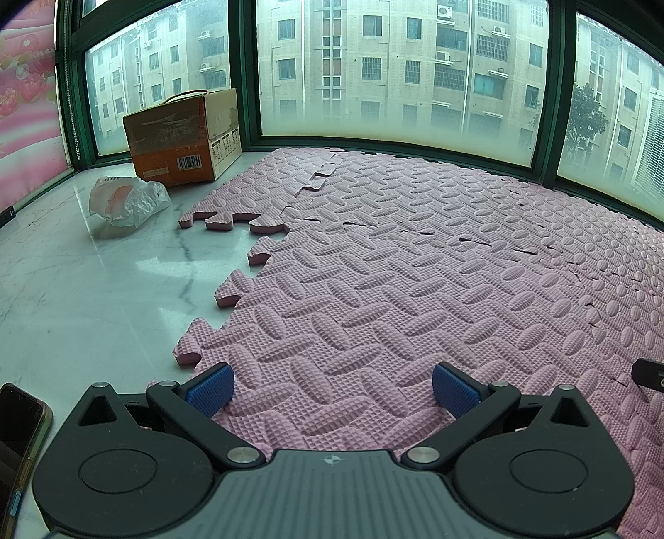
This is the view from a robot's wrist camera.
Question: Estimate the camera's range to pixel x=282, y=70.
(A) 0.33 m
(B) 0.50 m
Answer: B

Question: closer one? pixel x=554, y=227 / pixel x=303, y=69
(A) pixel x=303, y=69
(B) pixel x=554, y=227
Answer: B

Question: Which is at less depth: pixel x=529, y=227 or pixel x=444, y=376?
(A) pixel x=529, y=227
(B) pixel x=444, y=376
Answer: B

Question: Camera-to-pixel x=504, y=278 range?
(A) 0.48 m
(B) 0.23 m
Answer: B

